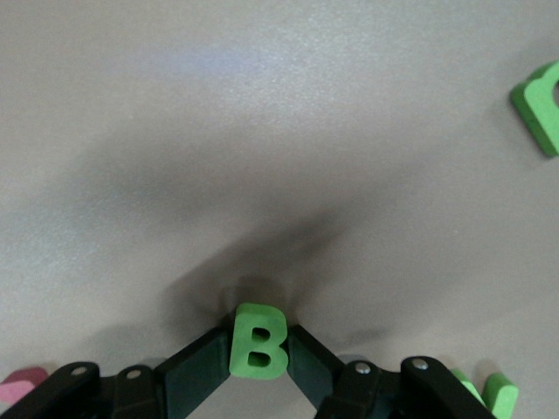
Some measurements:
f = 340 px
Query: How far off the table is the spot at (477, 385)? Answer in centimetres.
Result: 0.0 centimeters
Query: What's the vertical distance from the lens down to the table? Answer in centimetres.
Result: 13.0 centimeters
